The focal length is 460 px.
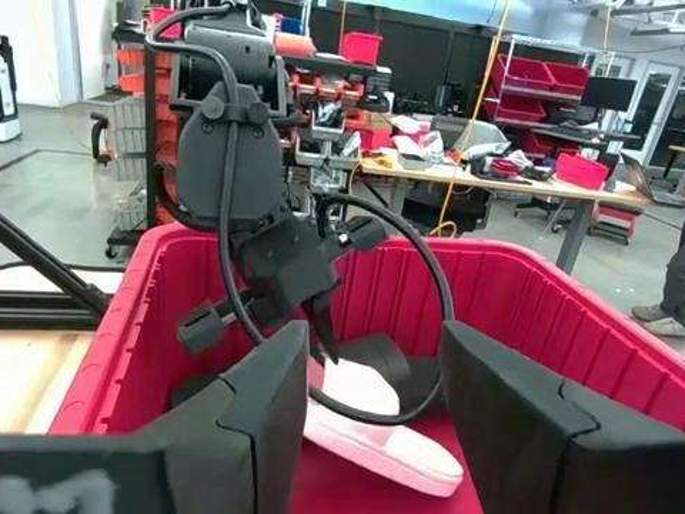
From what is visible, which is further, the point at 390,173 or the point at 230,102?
the point at 390,173

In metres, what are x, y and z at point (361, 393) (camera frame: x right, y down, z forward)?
(0.016, 0.116, 0.394)

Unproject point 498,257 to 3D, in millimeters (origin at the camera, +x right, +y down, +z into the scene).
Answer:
(185, 1, 553)

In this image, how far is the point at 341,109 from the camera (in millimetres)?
2104

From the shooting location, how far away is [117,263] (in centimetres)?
250.1

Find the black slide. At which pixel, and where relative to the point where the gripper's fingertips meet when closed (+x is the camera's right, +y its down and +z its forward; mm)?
(386,354), offset (42, 91, 413)

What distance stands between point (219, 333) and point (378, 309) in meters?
0.251

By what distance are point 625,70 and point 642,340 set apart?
234.98 inches

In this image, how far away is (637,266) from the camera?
12.759ft

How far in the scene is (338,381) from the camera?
0.392m

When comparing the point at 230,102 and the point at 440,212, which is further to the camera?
the point at 440,212

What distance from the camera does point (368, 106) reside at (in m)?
2.360

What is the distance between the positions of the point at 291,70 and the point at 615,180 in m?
1.957

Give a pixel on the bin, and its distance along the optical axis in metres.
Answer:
(373, 297), 0.538 metres

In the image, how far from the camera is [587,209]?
2.778 metres

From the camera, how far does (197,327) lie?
332 mm

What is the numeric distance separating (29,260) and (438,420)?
53.7 cm

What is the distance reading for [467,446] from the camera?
90mm

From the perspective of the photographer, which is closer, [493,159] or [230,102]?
[230,102]
